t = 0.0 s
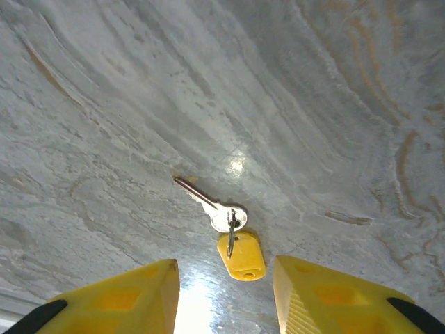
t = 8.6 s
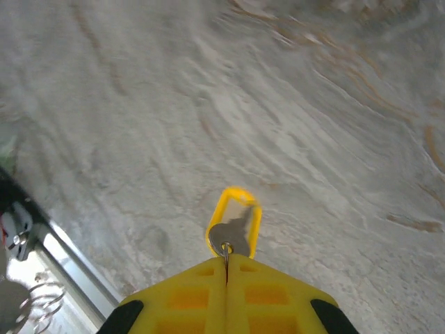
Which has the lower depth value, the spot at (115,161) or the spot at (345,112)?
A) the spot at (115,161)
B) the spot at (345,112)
B
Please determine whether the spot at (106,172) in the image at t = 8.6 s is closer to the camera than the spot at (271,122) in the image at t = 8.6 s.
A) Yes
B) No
B
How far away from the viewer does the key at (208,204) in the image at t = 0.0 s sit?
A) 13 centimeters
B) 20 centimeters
A
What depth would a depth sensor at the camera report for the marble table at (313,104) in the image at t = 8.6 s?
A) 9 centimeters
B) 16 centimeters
B
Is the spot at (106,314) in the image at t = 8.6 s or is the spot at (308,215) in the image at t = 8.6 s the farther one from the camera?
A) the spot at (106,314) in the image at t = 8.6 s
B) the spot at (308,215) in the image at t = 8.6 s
A
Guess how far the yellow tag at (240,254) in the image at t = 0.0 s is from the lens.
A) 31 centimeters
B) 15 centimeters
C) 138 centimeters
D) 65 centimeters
B
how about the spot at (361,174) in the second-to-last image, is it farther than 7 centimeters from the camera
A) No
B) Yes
B
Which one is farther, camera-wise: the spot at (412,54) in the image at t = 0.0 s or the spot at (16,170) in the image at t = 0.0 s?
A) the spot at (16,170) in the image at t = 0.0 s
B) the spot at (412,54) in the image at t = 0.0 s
A
